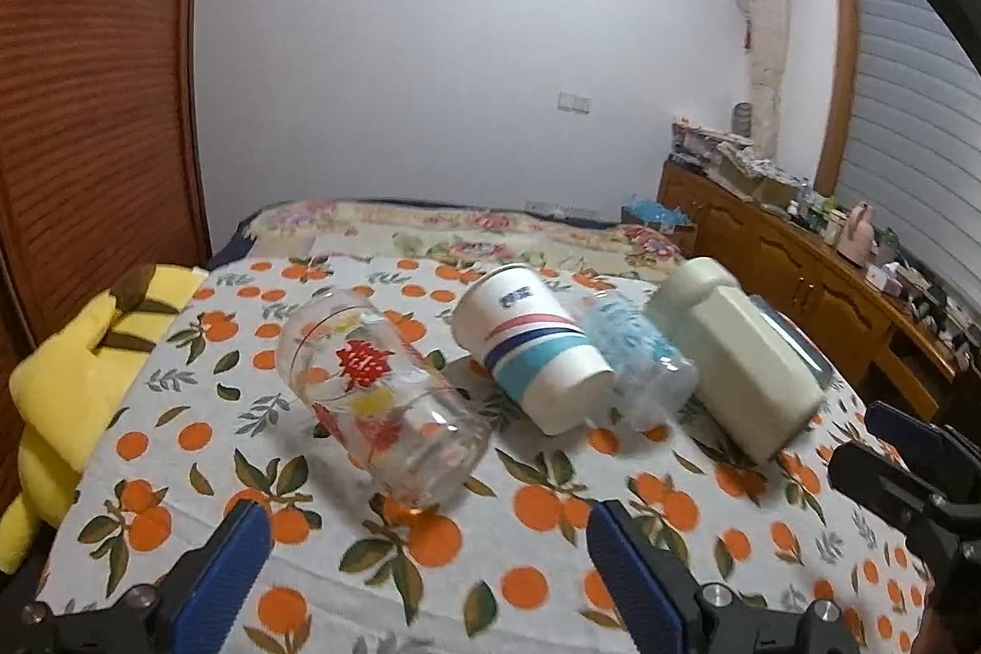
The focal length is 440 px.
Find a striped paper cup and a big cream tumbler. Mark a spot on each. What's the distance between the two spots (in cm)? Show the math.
Striped paper cup: pixel (528, 354), depth ~ 22.4 cm
Big cream tumbler: pixel (740, 362), depth ~ 22.0 cm
Offset in the image plane ~ 14.0 cm
Depth offset = 22.4 - 22.0 = 0.4 cm
Total distance = sqrt(offset in the image plane**2 + depth offset**2) = sqrt(14.0**2 + 0.4**2) = 14.0 cm
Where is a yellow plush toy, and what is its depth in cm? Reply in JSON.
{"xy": [75, 397], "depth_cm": 32.3}
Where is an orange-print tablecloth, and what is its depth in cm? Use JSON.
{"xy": [408, 630], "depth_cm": 15.3}
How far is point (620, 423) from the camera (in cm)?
25.6
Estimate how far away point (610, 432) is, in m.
0.25
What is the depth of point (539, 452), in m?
0.23
